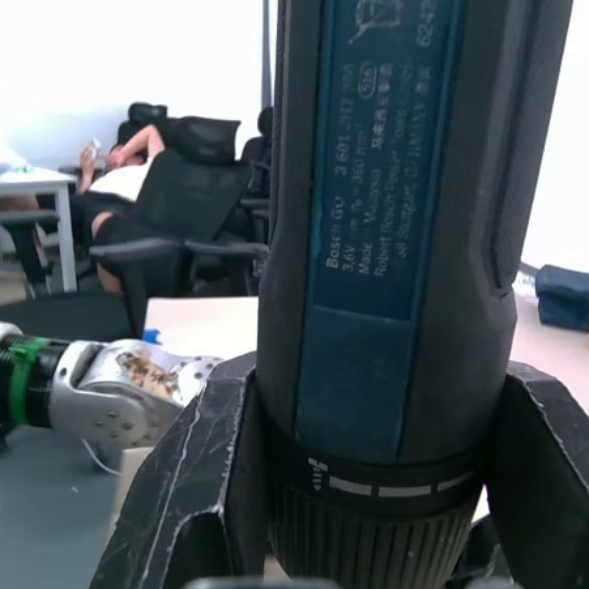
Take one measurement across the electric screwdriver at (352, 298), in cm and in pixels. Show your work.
True size ≈ 3.4 cm
Opposite edges: (260, 292), (514, 309)
Apparent size = √((514 − 260)² + (309 − 292)²) = 255 px
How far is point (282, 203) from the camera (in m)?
0.065
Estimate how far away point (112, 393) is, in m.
0.313
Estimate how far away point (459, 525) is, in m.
0.081
